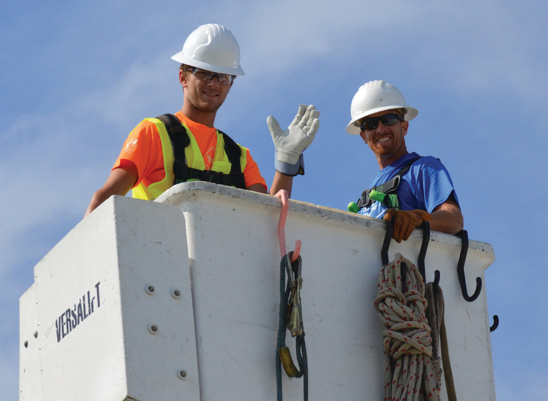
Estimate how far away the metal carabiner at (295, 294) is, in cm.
637.7
